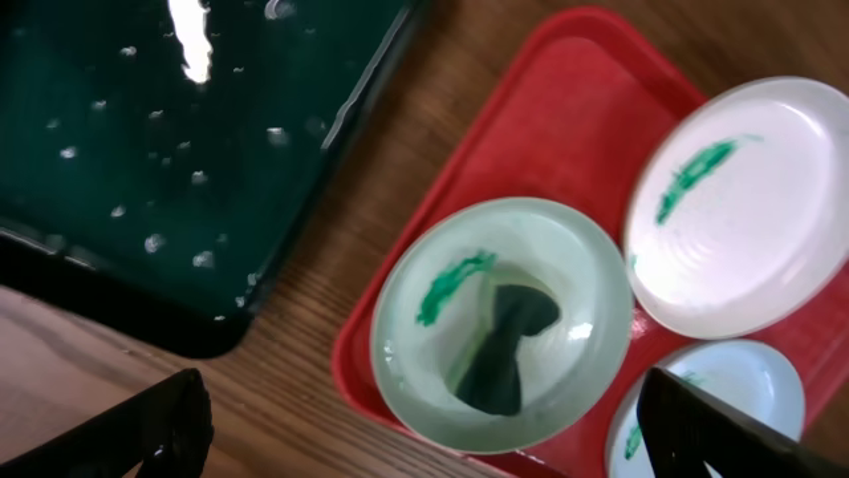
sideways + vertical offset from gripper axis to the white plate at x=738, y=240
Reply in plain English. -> It's 24.0 cm right and 7.2 cm down.
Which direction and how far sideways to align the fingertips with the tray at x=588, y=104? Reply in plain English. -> 10.8 cm right, more or less.
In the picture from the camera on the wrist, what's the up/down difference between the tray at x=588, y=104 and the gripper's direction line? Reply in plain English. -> It's 2.8 cm up.
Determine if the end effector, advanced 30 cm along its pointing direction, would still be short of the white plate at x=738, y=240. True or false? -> false
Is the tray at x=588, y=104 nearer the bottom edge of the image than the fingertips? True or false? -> False.
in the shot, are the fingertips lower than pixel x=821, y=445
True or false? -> False.
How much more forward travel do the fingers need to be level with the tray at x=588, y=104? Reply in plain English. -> Roughly 22.4 cm ahead of the tips.
